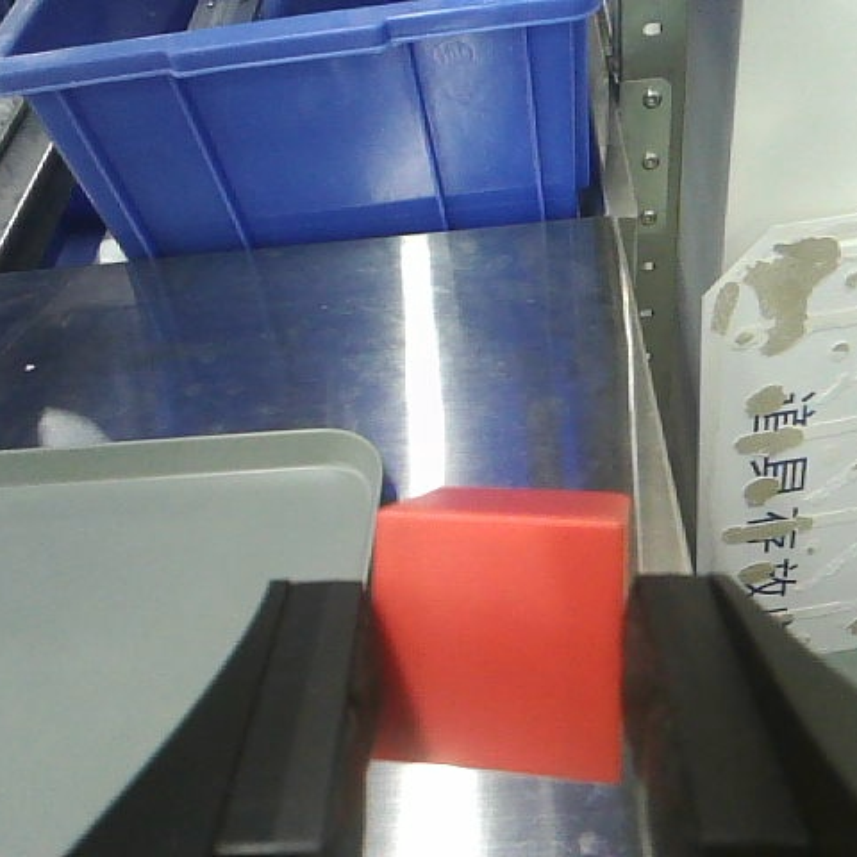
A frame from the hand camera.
Along the camera's viewing axis, the white wall plaque is 965 millimetres out.
Along the camera's viewing axis, the red block is 110 millimetres out.
The breadth of the red block is about 31 millimetres.
